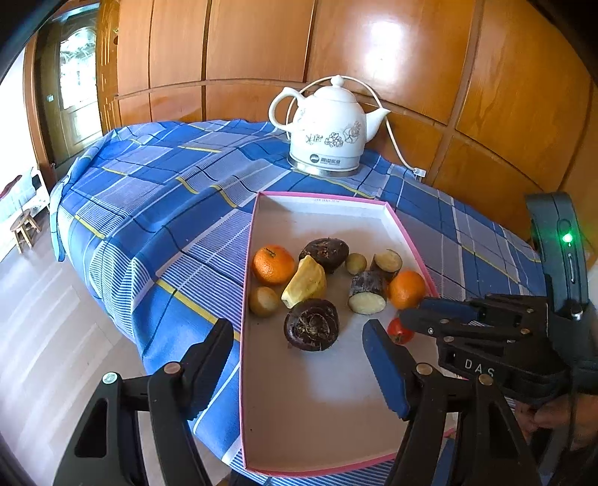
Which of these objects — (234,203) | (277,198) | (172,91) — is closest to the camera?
(277,198)

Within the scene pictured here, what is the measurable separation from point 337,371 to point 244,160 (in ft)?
1.346

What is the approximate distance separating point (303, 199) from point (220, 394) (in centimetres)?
25.2

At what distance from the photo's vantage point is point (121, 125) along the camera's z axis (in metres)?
0.865

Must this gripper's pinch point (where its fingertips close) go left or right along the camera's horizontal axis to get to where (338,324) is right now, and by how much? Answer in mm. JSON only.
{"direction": "right", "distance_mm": 34}

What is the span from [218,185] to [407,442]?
1.154ft

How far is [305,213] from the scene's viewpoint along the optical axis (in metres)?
0.315

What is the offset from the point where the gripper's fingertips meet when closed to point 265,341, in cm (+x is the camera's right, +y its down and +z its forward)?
(-2.6, 3.4, 5.6)

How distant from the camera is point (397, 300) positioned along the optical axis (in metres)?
0.204

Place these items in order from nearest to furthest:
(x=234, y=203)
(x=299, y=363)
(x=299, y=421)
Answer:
(x=299, y=421) → (x=299, y=363) → (x=234, y=203)

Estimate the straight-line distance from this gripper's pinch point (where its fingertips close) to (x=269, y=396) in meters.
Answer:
0.077

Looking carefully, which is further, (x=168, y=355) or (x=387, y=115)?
(x=387, y=115)

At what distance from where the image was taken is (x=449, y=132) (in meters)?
0.404

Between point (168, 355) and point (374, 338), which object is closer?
point (374, 338)

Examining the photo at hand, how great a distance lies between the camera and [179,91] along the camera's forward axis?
61.9 cm

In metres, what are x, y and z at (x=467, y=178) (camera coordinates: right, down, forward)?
(0.437, -0.213, 0.444)

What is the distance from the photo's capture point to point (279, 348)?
0.600ft

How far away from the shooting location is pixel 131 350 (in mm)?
641

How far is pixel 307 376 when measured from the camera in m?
0.169

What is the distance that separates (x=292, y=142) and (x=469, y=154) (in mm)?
439

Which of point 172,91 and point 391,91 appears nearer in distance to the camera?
point 391,91

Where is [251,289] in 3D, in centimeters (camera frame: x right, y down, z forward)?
(-4.2, 2.6, 20.5)

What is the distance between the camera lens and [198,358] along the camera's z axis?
7.8 cm

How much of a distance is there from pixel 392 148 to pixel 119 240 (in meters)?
0.608

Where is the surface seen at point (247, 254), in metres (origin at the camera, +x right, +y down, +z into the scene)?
(-0.046, -0.006, 0.214)

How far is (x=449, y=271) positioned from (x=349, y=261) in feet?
0.576

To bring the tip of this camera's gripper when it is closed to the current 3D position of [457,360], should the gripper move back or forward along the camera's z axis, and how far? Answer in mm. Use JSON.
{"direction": "back", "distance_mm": 37}
